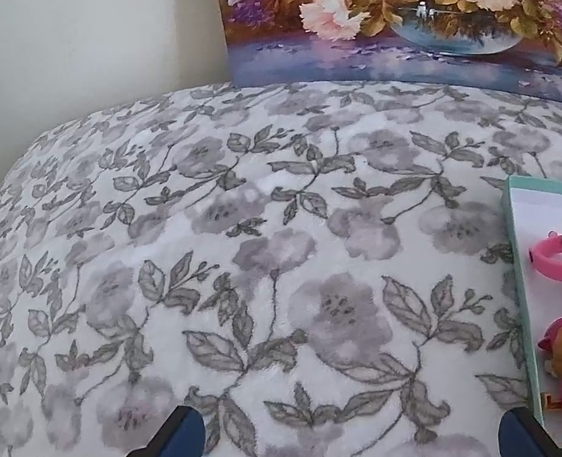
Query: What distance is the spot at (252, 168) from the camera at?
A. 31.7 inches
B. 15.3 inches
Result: B.
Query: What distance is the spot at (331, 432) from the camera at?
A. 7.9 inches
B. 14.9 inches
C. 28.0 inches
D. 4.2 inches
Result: A.
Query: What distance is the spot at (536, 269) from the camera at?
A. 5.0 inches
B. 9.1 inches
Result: B.
